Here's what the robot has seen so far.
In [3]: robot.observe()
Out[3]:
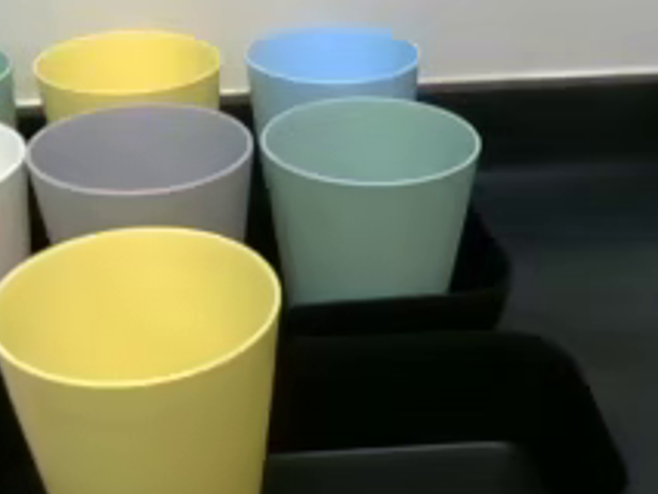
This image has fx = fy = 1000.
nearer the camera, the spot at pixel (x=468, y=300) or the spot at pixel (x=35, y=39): the spot at pixel (x=468, y=300)
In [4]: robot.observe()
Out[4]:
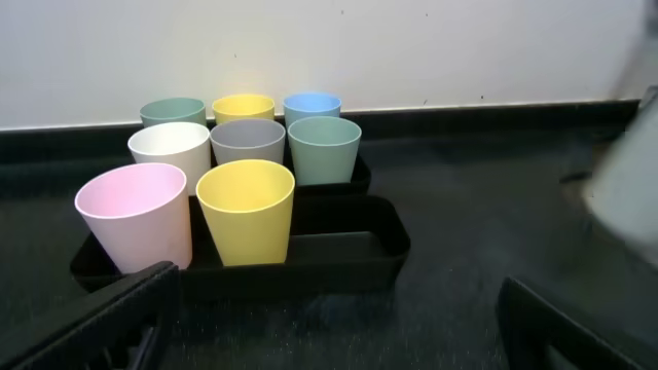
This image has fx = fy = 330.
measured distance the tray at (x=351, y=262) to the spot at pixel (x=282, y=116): 29.3 cm
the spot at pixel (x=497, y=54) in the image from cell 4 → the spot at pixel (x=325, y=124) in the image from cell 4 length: 31.9 cm
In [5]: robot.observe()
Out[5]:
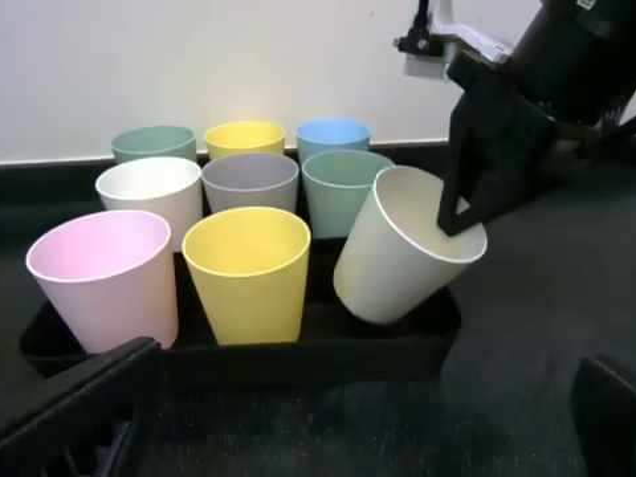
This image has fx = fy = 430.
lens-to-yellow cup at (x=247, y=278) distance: 23.2 cm
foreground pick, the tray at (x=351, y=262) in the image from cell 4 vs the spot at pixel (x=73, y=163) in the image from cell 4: the tray at (x=351, y=262) in the image from cell 4
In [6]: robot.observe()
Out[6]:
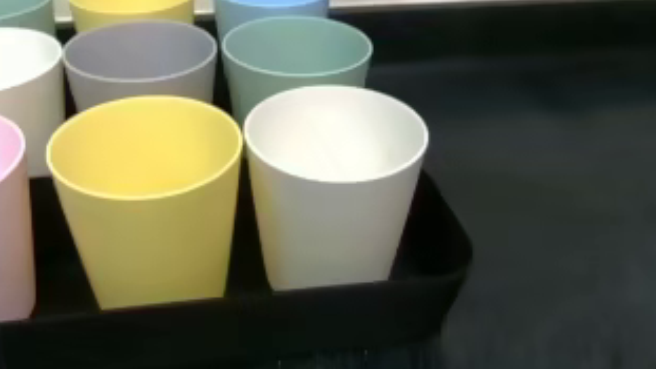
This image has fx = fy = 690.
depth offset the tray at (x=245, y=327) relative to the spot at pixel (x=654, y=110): -22.8 cm
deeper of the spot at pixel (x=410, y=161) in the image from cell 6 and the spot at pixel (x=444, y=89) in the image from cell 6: the spot at pixel (x=444, y=89) in the image from cell 6
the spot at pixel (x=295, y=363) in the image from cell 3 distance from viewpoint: 32.5 cm
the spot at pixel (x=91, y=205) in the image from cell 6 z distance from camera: 22.8 cm
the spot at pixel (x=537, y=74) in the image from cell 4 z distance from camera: 54.5 cm
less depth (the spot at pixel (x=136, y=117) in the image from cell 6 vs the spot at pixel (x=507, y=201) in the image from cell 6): the spot at pixel (x=136, y=117) in the image from cell 6
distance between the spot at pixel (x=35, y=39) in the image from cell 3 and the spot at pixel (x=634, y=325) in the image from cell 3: 29.5 cm
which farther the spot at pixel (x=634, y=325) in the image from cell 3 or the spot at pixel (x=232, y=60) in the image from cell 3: the spot at pixel (x=232, y=60) in the image from cell 3
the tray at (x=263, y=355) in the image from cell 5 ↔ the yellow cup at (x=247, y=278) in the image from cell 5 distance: 5.7 cm
